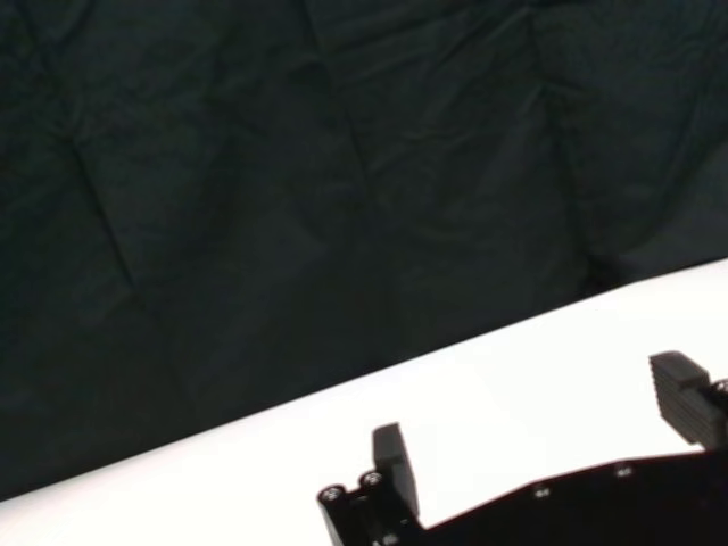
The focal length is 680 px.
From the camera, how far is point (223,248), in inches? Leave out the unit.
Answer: 21.7
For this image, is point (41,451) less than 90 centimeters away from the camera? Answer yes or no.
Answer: yes
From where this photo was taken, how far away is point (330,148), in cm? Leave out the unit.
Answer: 53.5
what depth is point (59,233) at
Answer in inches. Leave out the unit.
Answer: 20.7
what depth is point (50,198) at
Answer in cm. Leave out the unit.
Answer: 52.0
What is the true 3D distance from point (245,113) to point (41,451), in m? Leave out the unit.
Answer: 0.324
